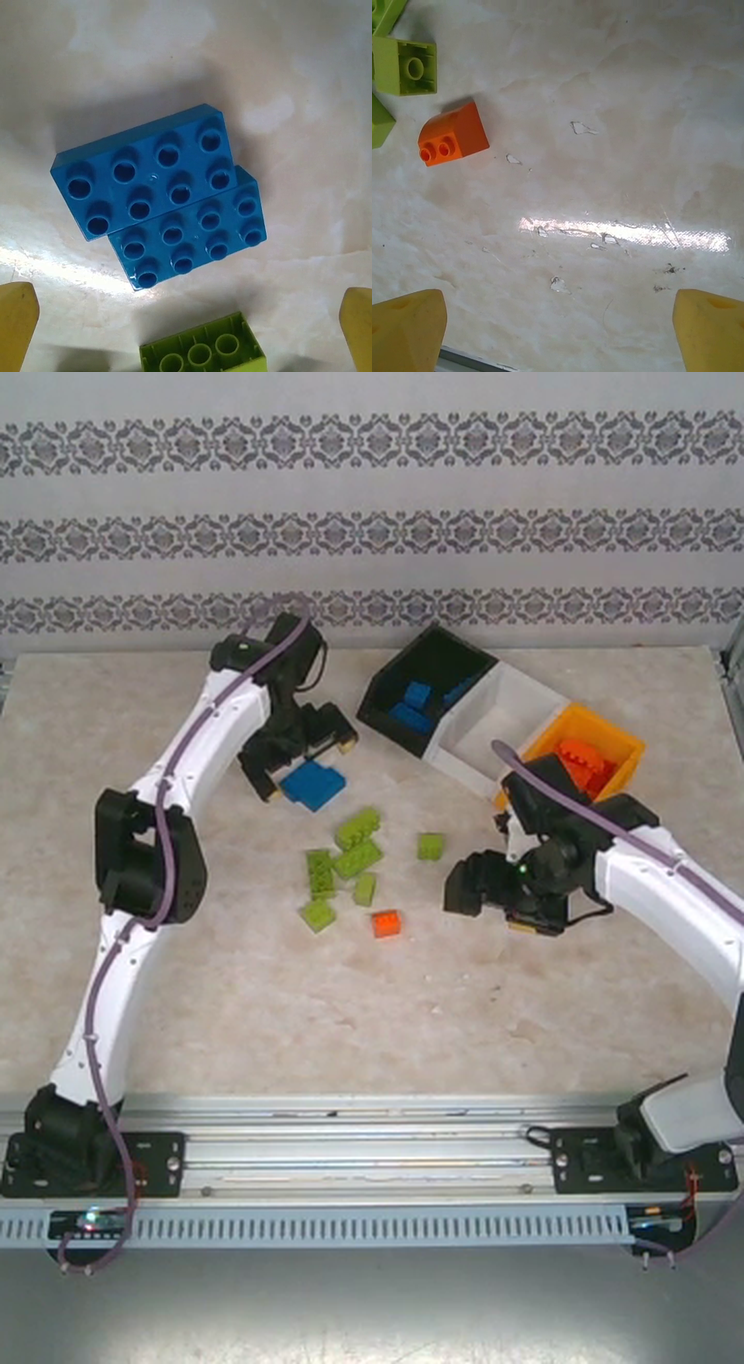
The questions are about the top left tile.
I'd like to know which is nearer the camera: the spot at pixel (225, 170) or the lime brick at pixel (202, 353). Use a full sentence.
Answer: Between the lime brick at pixel (202, 353) and the spot at pixel (225, 170), the nearer to the camera turns out to be the spot at pixel (225, 170).
I'd like to know which is nearer the camera: the spot at pixel (62, 279) or the spot at pixel (368, 208). Use a full sentence.
Answer: Between the spot at pixel (368, 208) and the spot at pixel (62, 279), the nearer to the camera turns out to be the spot at pixel (62, 279).
At what distance from the camera does the spot at pixel (26, 216) appear (mm)? Use a full sentence.
Answer: The spot at pixel (26, 216) appears at a camera distance of 126 mm.
What's the range from the camera to the spot at pixel (255, 95) (mm)? Use a full sentence.
Answer: The distance between the lens and the spot at pixel (255, 95) is 130 mm.
